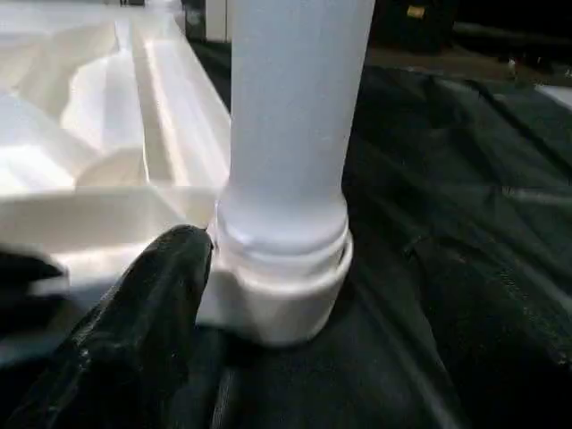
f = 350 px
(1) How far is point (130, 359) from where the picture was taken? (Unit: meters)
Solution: 0.057m
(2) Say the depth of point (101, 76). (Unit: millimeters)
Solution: 336mm
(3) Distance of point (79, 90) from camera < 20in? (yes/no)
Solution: Yes
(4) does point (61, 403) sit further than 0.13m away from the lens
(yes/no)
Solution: No
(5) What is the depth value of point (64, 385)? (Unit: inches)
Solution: 2.0in
